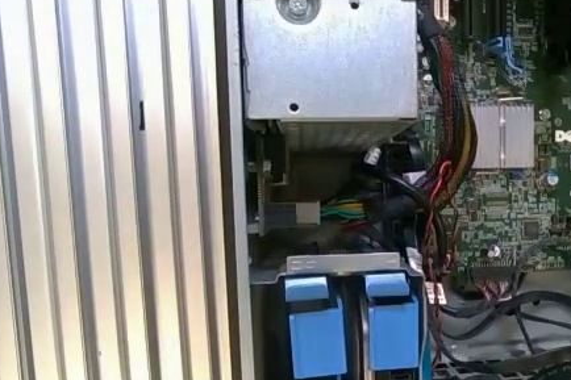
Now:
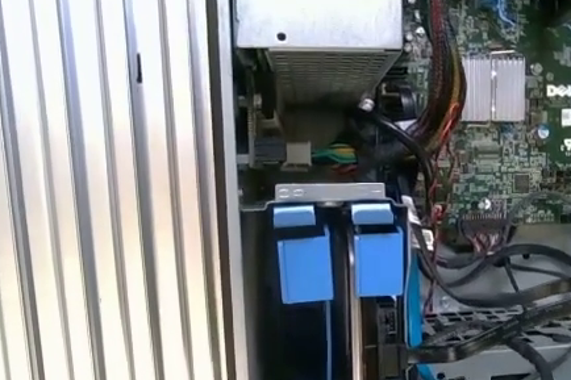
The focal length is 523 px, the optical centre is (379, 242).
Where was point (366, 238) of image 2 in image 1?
[381, 310]
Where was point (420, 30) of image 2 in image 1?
[427, 78]
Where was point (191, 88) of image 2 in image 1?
[195, 137]
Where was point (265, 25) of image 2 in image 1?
[277, 95]
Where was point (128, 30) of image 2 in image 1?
[131, 76]
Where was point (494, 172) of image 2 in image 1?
[503, 219]
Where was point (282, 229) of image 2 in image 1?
[294, 303]
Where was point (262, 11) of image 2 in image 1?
[274, 81]
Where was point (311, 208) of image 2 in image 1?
[323, 280]
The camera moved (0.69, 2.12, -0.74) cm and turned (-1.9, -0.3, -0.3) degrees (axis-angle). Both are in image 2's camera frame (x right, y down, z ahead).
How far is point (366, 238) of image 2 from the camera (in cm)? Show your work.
Same point in image 1: (381, 310)
Lens distortion: small
With the camera's turn undone = (381, 310) rotated by (1.9, 0.3, 0.3) degrees = (383, 292)
Disparity in y = 292 − 238 = 54 px
Pixels from centre = 292 − 242 = 50 px
Depth = (focal length × move down − pixels from centre × move ahead) / disparity = (523 × 2.12 − 50 × (-0.74)) / 54 = (1108.76 − (-37)) / 54 = 1145.76 / 54 = 21.2 cm
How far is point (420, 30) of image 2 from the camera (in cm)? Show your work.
Same point in image 1: (427, 78)
Lens distortion: small
With the camera's turn undone = (427, 78) rotated by (1.9, 0.3, 0.3) degrees = (431, 59)
Disparity in y = 59 − 30 = 29 px
Pixels from centre = 59 − 242 = -183 px
Depth = (focal length × move down − pixels from centre × move ahead) / disparity = (523 × 2.12 − (-183) × (-0.74)) / 29 = (1108.76 − 135.42) / 29 = 973.34 / 29 = 33.6 cm
